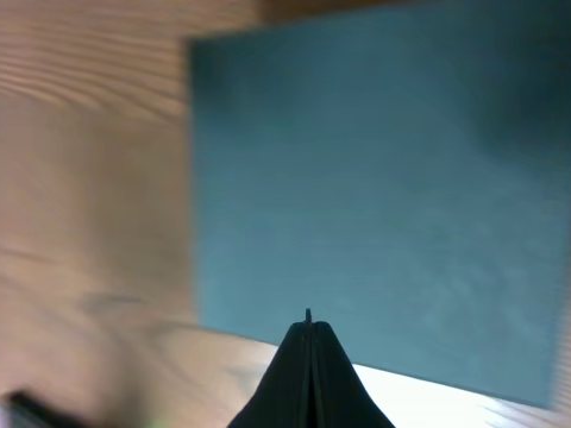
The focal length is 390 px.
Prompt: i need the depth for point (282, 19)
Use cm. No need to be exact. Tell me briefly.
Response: It's about 29 centimeters away.

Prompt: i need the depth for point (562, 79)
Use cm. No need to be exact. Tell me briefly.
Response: It's about 15 centimeters away.

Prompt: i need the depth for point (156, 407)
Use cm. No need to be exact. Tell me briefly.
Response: It's about 43 centimeters away.

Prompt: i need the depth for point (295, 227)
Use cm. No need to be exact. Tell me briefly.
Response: It's about 22 centimeters away.

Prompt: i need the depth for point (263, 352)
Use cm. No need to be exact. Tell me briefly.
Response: It's about 35 centimeters away.

